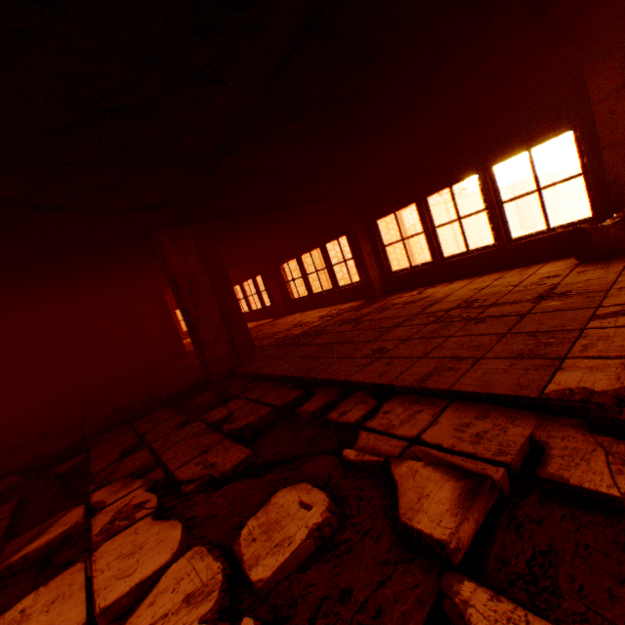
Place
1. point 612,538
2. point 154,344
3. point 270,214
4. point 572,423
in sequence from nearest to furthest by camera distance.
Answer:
point 612,538 < point 572,423 < point 270,214 < point 154,344

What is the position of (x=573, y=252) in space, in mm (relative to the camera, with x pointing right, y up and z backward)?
(3863, 888, -4621)

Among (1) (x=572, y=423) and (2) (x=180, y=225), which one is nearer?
(1) (x=572, y=423)

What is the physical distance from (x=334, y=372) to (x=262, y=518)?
75.3 inches

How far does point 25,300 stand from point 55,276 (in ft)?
6.05

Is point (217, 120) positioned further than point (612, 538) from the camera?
Yes

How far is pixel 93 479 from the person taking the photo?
325 cm

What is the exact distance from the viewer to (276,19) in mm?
1964

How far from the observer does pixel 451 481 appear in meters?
1.45

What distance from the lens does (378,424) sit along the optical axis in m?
2.25

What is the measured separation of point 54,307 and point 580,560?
34.6ft

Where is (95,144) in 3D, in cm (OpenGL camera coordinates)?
(-179, 139, -257)

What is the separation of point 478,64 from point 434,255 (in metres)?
4.10

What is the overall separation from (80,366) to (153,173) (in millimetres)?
7438

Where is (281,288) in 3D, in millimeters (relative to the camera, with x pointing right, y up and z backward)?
(-1214, 944, -12328)

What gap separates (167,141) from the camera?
2807 mm

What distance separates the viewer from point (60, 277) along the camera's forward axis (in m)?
6.02

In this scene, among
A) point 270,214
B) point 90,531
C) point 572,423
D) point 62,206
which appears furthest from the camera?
point 270,214

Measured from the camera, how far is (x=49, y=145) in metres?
2.40

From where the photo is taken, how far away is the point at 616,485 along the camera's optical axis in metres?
1.24

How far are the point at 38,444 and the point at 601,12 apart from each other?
8.84m

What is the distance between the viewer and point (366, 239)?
324 inches

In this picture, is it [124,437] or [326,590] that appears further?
[124,437]
